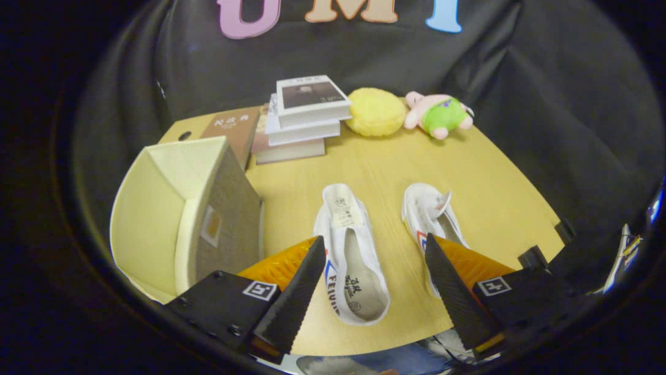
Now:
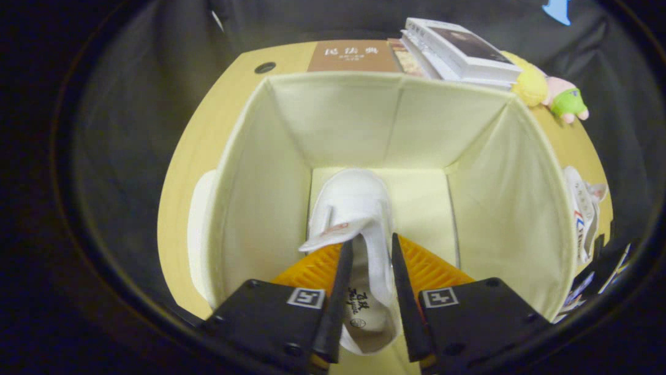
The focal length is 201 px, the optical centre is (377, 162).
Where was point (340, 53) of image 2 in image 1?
[223, 123]
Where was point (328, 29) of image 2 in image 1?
[239, 98]
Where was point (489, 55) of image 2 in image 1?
[315, 100]
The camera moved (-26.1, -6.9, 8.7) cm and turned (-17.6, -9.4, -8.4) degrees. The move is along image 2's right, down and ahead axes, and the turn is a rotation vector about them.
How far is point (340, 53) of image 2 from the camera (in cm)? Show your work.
Match in image 1: (223, 123)
Lens distortion: too large to triangulate
Depth: about 35.6 cm
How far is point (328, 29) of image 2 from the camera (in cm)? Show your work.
Match in image 1: (239, 98)
Lens distortion: too large to triangulate
Depth: about 56.0 cm
